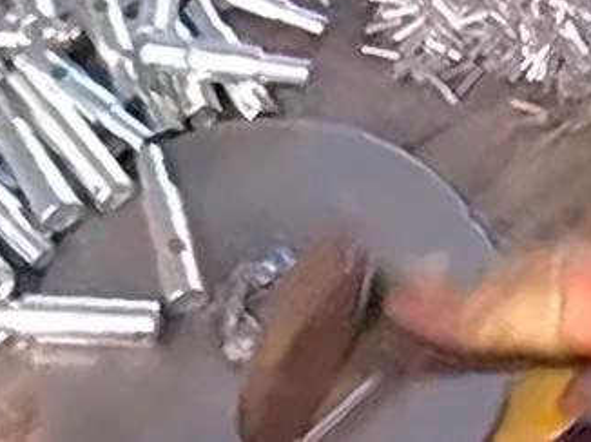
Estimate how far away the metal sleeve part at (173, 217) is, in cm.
32.2
